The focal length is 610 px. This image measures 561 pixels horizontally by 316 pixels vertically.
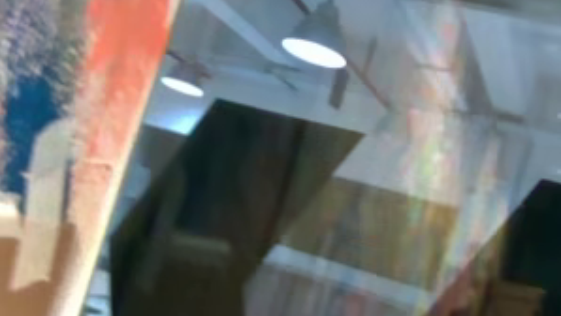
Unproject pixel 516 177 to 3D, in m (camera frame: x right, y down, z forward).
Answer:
(0.258, 0.021, 0.641)

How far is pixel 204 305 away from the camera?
75.4cm

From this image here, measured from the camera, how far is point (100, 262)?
2.678 feet

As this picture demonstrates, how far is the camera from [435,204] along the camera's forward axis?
67.0 centimetres

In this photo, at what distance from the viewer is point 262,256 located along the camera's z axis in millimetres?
738

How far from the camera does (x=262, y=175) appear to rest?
758mm

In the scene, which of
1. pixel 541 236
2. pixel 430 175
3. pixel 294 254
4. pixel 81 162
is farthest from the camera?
pixel 81 162

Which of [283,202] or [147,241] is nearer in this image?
[283,202]

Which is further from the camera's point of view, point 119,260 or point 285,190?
point 119,260

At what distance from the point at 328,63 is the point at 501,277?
0.33 meters

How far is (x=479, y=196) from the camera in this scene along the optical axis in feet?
2.14

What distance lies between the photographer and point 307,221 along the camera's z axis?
725mm

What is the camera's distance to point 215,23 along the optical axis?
818 mm

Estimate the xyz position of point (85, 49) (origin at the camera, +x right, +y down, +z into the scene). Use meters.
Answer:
(-0.215, -0.120, 0.746)

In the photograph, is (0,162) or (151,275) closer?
(0,162)

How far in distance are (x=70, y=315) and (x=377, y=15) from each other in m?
0.53

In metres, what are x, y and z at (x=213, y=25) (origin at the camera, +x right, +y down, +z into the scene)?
(-0.080, -0.167, 0.819)

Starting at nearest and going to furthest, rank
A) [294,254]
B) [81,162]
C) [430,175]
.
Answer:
[430,175] < [294,254] < [81,162]

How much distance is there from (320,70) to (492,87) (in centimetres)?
20.6

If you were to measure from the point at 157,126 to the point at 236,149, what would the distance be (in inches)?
4.52

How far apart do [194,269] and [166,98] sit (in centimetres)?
22.3

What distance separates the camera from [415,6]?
2.370 feet

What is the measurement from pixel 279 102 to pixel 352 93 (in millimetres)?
93
